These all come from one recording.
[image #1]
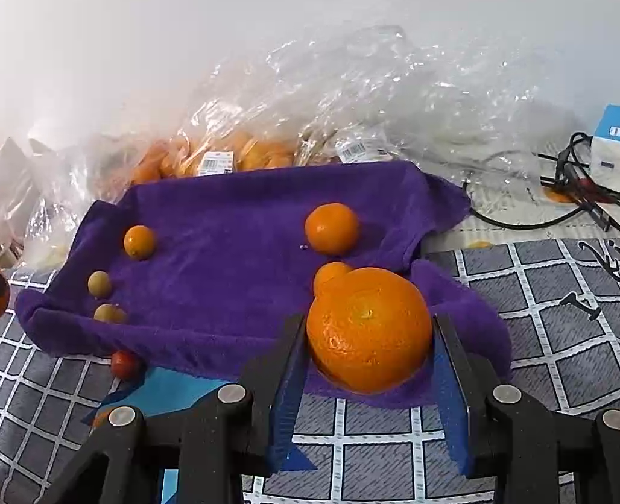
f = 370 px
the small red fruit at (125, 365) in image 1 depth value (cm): 23.5
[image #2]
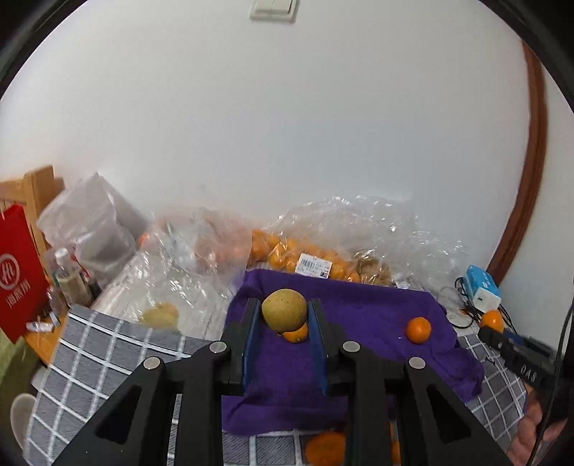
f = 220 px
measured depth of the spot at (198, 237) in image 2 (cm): 31.1
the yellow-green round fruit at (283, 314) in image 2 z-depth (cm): 10.9
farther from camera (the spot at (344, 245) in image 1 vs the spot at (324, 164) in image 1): spot at (324, 164) in image 1
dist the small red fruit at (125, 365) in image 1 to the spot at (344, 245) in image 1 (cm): 18.8
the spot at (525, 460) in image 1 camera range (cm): 5.3
